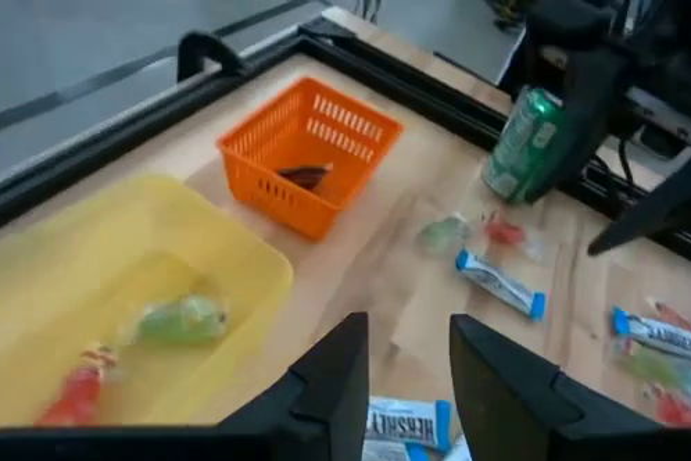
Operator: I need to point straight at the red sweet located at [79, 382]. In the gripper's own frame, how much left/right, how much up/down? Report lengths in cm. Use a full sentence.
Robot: The in-plane displacement from the gripper axis to the red sweet located at [79, 382] amounts to 17.0 cm to the left and 9.4 cm down.
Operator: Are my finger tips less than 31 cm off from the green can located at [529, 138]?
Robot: no
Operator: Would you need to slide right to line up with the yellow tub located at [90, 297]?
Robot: no
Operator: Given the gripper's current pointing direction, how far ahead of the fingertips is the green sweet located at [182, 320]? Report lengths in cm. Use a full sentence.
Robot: The gripper's remaining advance to be level with the green sweet located at [182, 320] is 15.6 cm.
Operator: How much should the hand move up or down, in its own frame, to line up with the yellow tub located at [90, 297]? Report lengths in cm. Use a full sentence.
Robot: The TCP, moving up or down in the gripper frame to center on the yellow tub located at [90, 297], needs to go 7.2 cm down.
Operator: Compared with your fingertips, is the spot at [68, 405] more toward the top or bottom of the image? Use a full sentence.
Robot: The spot at [68, 405] is closer to the bottom edge than the fingertips.
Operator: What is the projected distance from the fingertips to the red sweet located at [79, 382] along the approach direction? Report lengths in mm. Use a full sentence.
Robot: Along the tool axis, the red sweet located at [79, 382] sits beyond the tool tip by 108 mm.
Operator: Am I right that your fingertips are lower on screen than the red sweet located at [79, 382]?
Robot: No.
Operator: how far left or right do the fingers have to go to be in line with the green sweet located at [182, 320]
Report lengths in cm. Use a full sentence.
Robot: The lateral move that lines the hand up with the green sweet located at [182, 320] is 13.0 cm to the left.
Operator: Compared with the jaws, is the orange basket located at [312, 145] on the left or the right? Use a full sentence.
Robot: The side of the gripper that the orange basket located at [312, 145] is on is the left.
